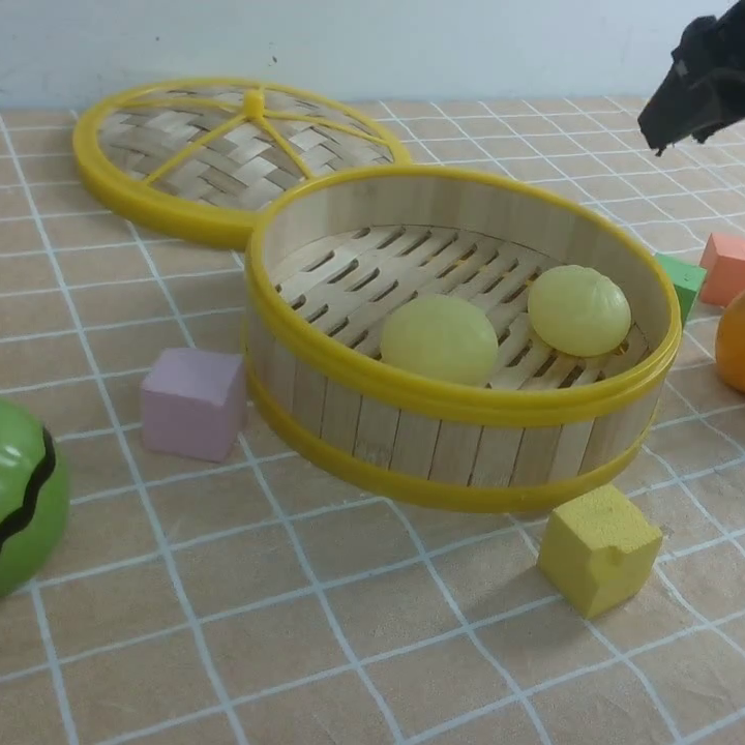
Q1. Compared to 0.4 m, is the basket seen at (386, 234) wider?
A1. Nope.

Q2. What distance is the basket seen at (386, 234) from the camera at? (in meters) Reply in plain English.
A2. The basket seen at (386, 234) sits about 0.554 m away.

